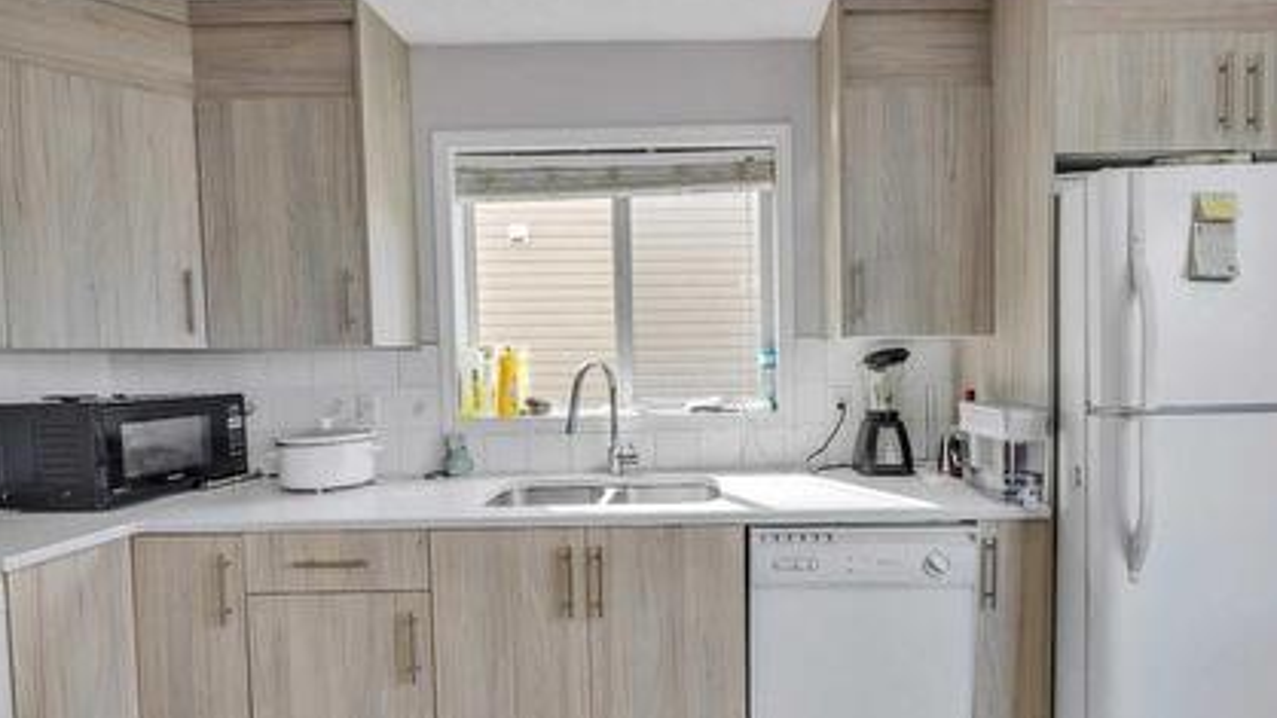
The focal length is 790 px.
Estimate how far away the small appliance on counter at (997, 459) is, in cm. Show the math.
Edges: (1006, 404), (1006, 501)
Actual size ≈ 26.1 cm
Size in the image = 501 - 404 = 97 px
Depth = focal length × actual size / size in the image = 790 × 26.1 / 97 = 212.6 cm
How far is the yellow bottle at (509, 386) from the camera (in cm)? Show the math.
Edges: (507, 346), (507, 417)
Actual size ≈ 24.9 cm
Size in the image = 417 - 346 = 71 px
Depth = focal length × actual size / size in the image = 790 × 24.9 / 71 = 277.1 cm
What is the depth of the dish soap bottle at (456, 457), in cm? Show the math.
Edges: (456, 432), (456, 477)
Actual size ≈ 15.3 cm
Size in the image = 477 - 432 = 45 px
Depth = focal length × actual size / size in the image = 790 × 15.3 / 45 = 268.6 cm
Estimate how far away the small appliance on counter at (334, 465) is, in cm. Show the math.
Edges: (276, 463), (378, 460)
Actual size ≈ 30.2 cm
Size in the image = √((378 - 276)² + (463 - 460)²) = 102 px
Depth = focal length × actual size / size in the image = 790 × 30.2 / 102 = 233.9 cm
